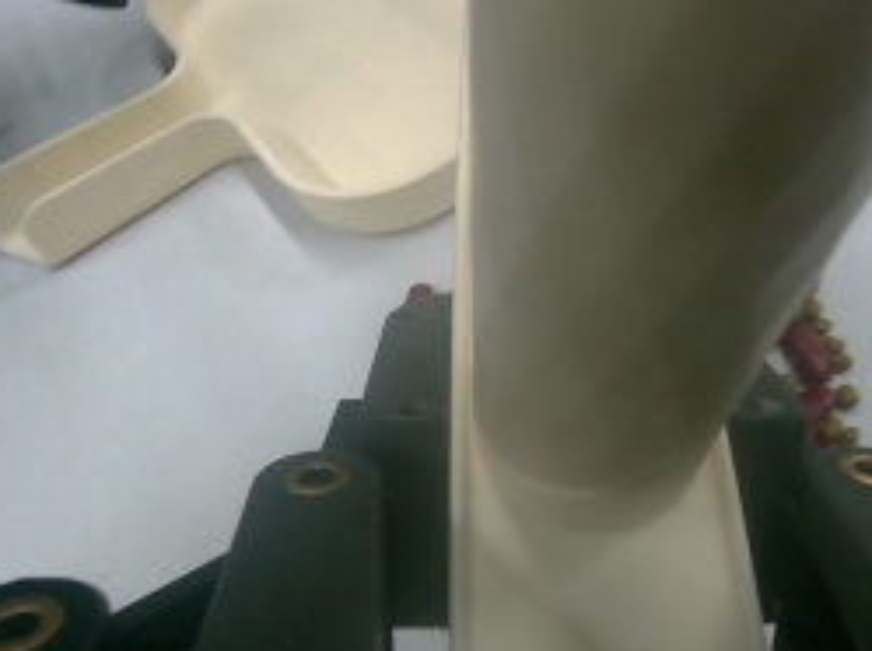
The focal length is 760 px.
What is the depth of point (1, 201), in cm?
22.9
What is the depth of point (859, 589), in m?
0.062
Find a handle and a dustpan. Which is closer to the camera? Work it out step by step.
Handle: pixel (61, 197), depth: about 21.8 cm
Dustpan: pixel (309, 29), depth: about 27.6 cm
Comparison: 21.8 < 27.6
Answer: handle
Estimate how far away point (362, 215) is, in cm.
20.4
